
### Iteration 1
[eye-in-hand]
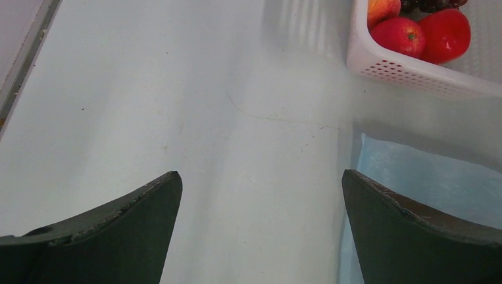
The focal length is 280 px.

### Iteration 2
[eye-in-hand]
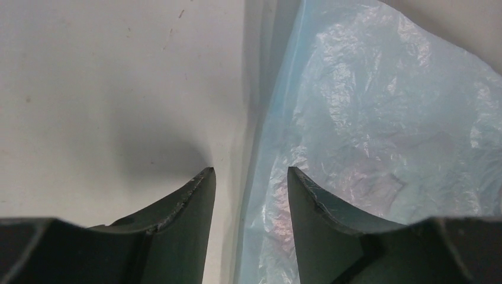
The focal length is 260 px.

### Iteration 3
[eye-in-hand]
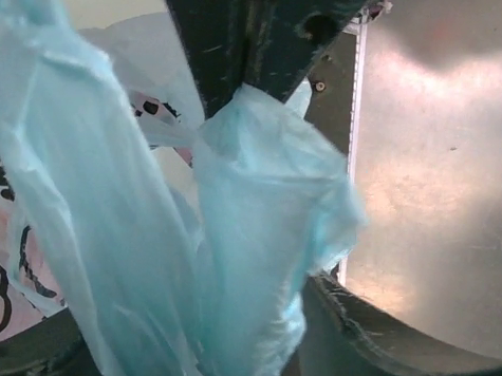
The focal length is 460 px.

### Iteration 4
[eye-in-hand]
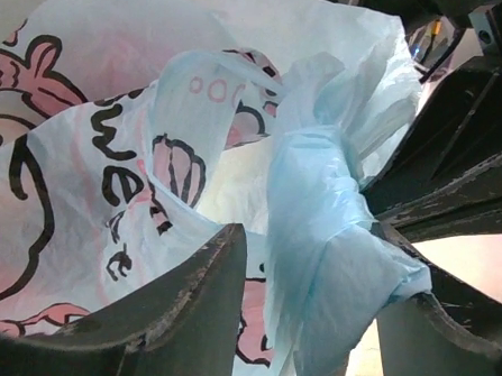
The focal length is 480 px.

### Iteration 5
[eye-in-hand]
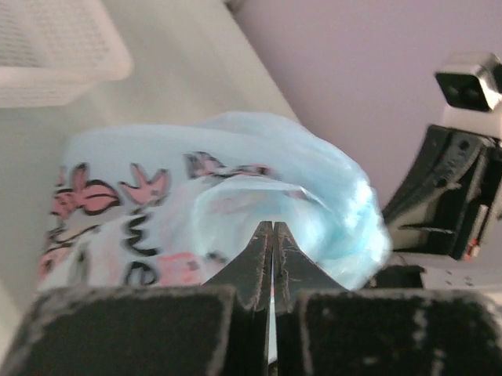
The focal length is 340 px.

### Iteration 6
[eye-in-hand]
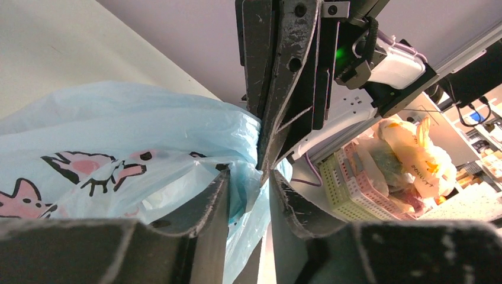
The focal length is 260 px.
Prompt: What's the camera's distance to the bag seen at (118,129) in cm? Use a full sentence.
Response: The bag seen at (118,129) is at a depth of 18 centimeters.

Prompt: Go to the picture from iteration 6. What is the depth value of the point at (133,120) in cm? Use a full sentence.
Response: Judging by eye, the point at (133,120) is 17 centimeters from the camera.

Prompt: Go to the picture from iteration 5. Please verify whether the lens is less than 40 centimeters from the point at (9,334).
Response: Yes

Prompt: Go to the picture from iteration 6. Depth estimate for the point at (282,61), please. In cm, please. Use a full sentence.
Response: Judging by eye, the point at (282,61) is 16 centimeters from the camera.

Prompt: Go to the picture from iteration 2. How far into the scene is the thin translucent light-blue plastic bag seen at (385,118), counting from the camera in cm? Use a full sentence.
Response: Seen from the camera, the thin translucent light-blue plastic bag seen at (385,118) lies at a depth of 20 centimeters.

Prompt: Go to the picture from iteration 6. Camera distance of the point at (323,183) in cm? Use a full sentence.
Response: From where the picture was taken, the point at (323,183) is about 89 centimeters away.

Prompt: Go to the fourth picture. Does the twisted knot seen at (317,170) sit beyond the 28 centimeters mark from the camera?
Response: No

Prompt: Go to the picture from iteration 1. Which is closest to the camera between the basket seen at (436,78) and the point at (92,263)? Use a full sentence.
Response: Depth-wise, of the basket seen at (436,78) and the point at (92,263), the nearer is the point at (92,263).

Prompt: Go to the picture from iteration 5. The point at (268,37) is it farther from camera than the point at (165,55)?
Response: Yes

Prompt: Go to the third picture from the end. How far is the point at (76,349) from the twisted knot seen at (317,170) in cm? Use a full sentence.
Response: The segment joining the point at (76,349) and the twisted knot seen at (317,170) has a length of 11 centimeters.

